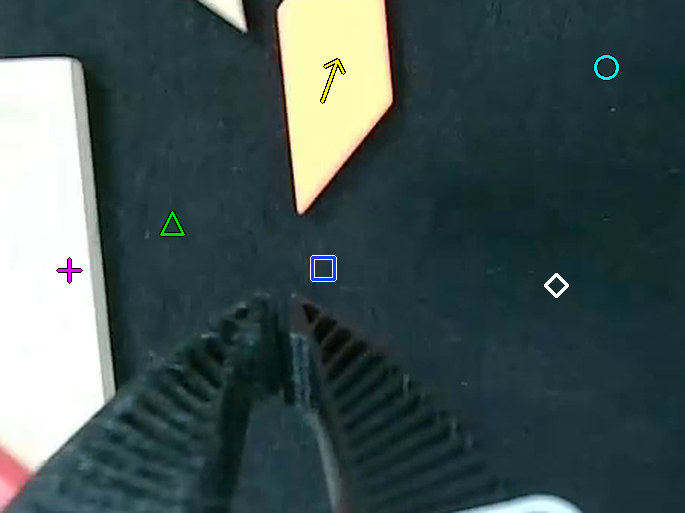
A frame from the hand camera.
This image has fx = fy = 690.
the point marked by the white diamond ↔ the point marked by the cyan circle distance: 56 mm
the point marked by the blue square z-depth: 177 mm
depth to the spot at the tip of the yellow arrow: 167 mm
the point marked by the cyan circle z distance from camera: 173 mm
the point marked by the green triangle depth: 174 mm
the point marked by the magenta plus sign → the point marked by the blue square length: 63 mm
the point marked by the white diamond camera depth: 180 mm
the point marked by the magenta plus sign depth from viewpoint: 172 mm
